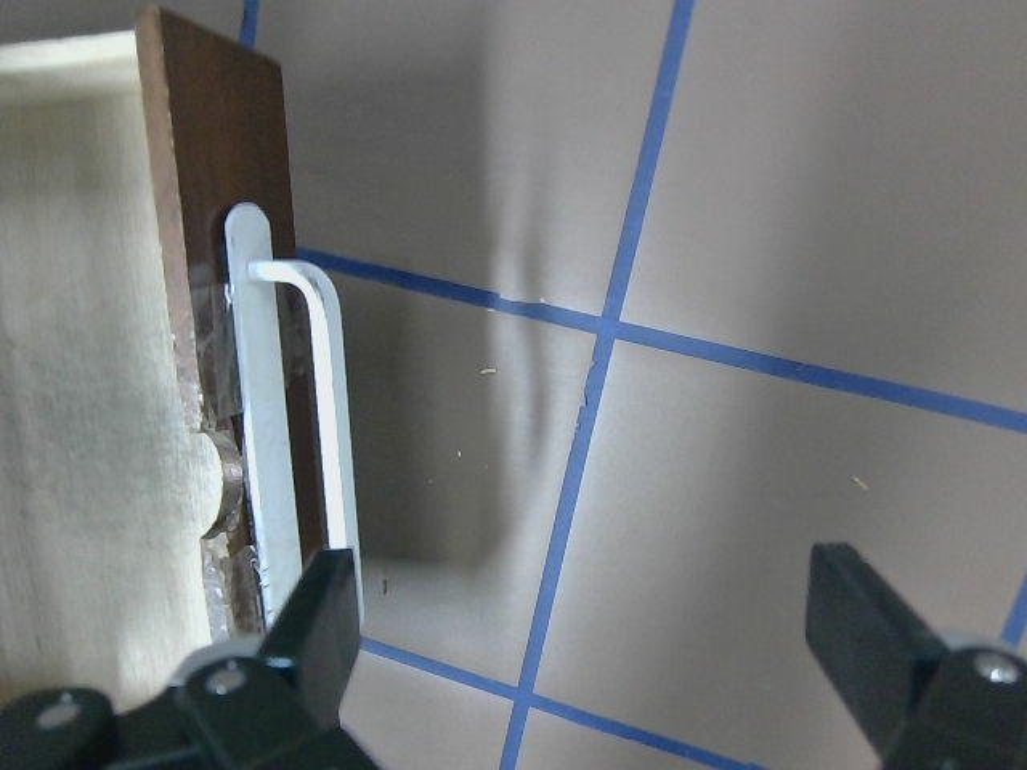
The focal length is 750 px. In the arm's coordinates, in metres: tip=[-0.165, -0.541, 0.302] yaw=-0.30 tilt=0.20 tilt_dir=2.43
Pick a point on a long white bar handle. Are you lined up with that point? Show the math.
Long white bar handle: pixel (254, 273)
Where the gripper would land: (644, 395)
Gap right in the image ≈ -0.128 m
Gap up in the image ≈ 0.064 m
Image right, in the arm's axes = (cos(yaw), sin(yaw)) = (cos(-0.30), sin(-0.30)) = (0.955, -0.296)
Image up, in the arm's axes = (-sin(yaw), cos(yaw)) = (0.296, 0.955)
Move = gap right * image right + gap up * image up = -0.128 * (0.955, -0.296) + 0.064 * (0.296, 0.955) = (-0.103, 0.099) m
Target = tip + move = (-0.165, -0.541) + (-0.103, 0.099) = (-0.268, -0.442) m
Length of the move = sqrt((-0.103)^2 + 0.099^2) = 0.143 m
Lined up (within 0.02 m)? 0.143 >= 0.02, so no
